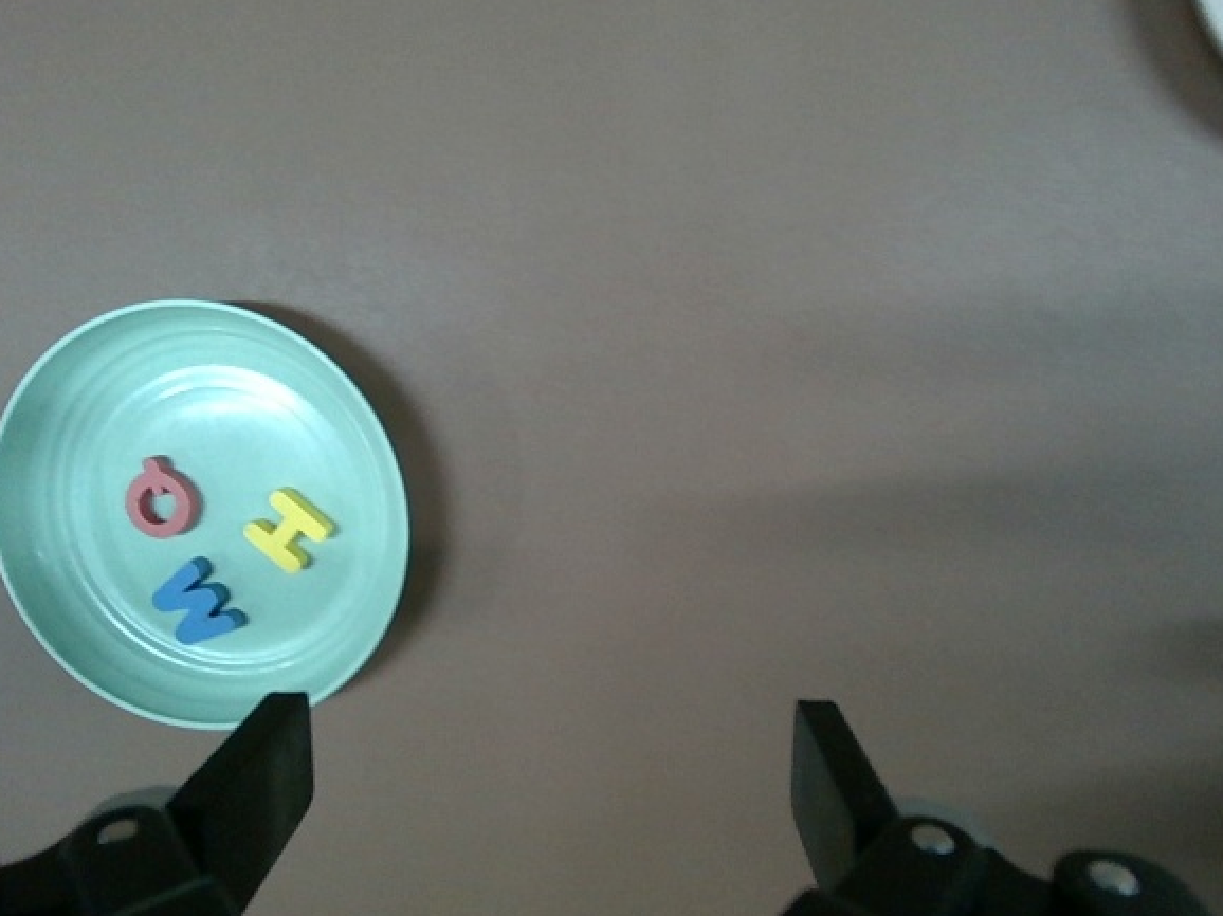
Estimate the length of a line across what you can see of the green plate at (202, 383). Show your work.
Physical size ≈ 19.5 cm
Opposite edges: (1, 569), (393, 454)
Size in pixels = √((393 - 1)² + (569 - 454)²) = 409 px
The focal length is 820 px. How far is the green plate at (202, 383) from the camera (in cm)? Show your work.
Distance = focal length · physical size / size in pixels = 820 · 19.5 / 409 = 39.1 cm
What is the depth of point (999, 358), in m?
0.361
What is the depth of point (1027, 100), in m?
0.346
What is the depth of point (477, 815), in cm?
40.7
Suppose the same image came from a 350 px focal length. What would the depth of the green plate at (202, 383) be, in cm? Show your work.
Distance = focal length · physical size / size in pixels = 350 · 19.5 / 409 = 16.7 cm
